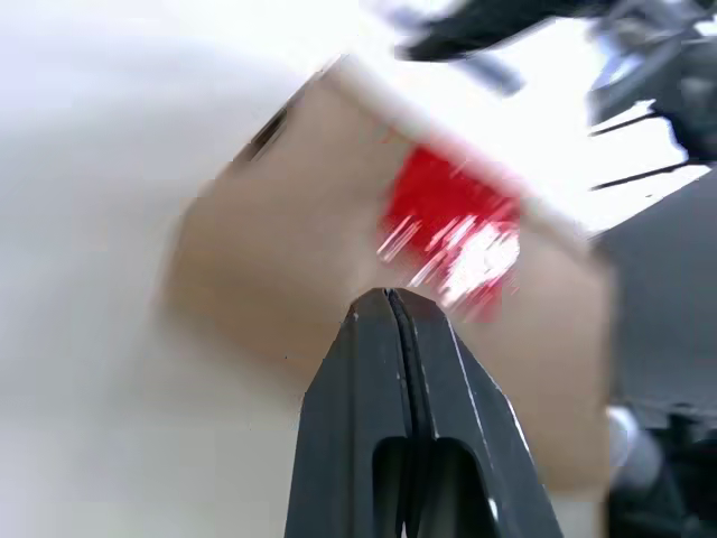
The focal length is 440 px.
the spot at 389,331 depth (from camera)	7 centimeters
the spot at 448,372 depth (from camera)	6 centimeters
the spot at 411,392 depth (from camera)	6 centimeters
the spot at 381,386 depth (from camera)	6 centimeters
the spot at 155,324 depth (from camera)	12 centimeters
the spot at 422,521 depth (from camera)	6 centimeters
